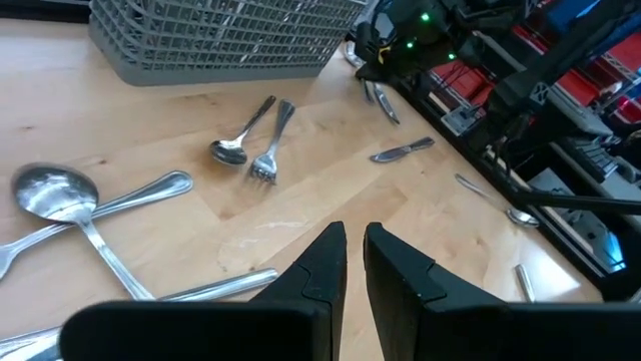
[request] between the spot at pixel (220, 175) and the spot at pixel (333, 28) which is further from camera
A: the spot at pixel (333, 28)
B: the spot at pixel (220, 175)
[reply] A: the spot at pixel (333, 28)
[request] camera to the spot at pixel (377, 137) distance pls
A: 0.515 m
B: 0.879 m
[reply] A: 0.515 m
[request] How far back from the lens is the spot at pixel (246, 63)?
A: 0.090 m
B: 0.043 m
C: 0.400 m
D: 0.190 m
[reply] C: 0.400 m
